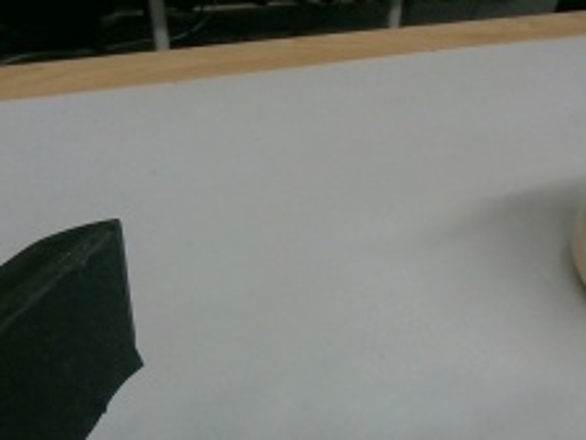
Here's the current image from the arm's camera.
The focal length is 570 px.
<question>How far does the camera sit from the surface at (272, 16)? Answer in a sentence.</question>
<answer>The camera is separated from the surface at (272, 16) by 84.9 in.</answer>
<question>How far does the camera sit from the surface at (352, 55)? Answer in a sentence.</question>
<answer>The camera is separated from the surface at (352, 55) by 18.7 in.</answer>
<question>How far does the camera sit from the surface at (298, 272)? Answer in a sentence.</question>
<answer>The camera is separated from the surface at (298, 272) by 9.8 in.</answer>
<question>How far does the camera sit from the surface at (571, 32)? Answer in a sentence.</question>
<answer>The camera is separated from the surface at (571, 32) by 21.3 in.</answer>
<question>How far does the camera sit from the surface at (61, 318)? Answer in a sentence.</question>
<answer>The camera is separated from the surface at (61, 318) by 2.9 in.</answer>
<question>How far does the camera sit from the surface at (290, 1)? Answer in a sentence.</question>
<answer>The camera is separated from the surface at (290, 1) by 85.3 in.</answer>
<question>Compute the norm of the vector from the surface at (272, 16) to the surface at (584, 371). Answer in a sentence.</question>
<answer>The Euclidean distance from the surface at (272, 16) to the surface at (584, 371) measures 83.7 in.</answer>
